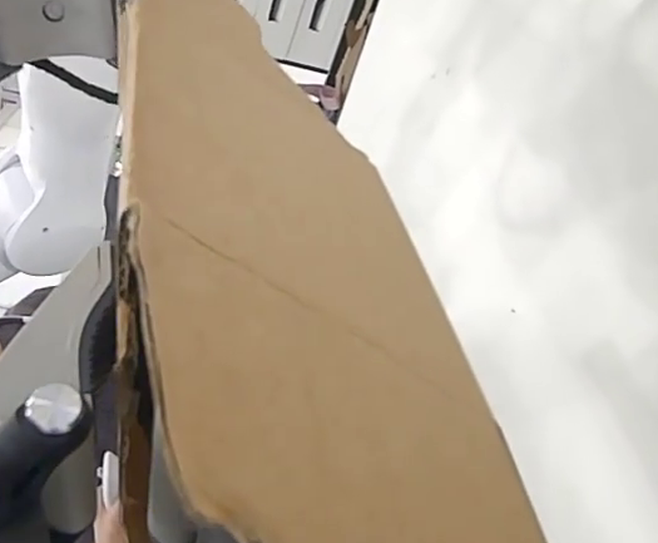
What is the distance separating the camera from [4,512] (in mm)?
66

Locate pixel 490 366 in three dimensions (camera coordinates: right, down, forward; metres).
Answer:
(0.081, 0.050, 0.352)

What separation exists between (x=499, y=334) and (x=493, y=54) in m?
0.178

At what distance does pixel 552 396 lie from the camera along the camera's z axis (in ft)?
0.998

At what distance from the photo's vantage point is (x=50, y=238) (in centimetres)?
48.9

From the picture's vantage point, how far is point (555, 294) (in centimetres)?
31.5

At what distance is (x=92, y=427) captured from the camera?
7.9 centimetres

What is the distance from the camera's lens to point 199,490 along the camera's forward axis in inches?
2.74

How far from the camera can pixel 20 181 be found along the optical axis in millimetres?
475

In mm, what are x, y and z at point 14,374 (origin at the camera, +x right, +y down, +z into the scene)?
(-48, 16, 84)

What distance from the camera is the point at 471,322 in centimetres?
37.7

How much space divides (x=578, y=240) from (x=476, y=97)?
147 mm

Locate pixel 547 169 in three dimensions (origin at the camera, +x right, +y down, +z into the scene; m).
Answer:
(0.106, -0.052, 0.337)

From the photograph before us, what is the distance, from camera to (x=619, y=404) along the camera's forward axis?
0.267 metres
